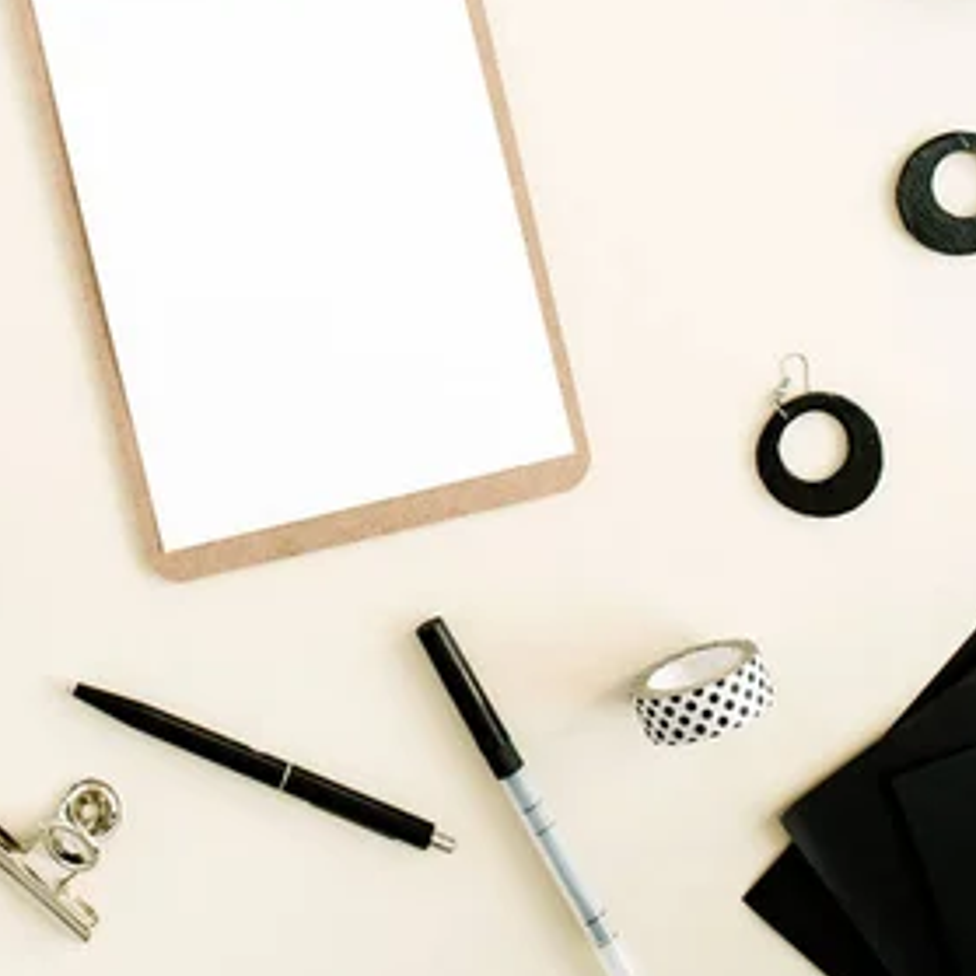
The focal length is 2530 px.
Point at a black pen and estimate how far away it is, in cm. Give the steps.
Position in the image: (267, 771)
Endpoints: (68, 687), (453, 848)
Size in the image = √((453 − 68)² + (848 − 687)²) = 417 px
Real size ≈ 14.2 cm
Distance = focal length × real size / size in the image = 2530 × 14.2 / 417 = 86.2 cm
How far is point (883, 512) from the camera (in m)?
0.87
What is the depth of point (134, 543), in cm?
87.1
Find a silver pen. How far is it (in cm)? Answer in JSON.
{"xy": [526, 802], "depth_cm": 85.9}
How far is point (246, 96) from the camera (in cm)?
86.5
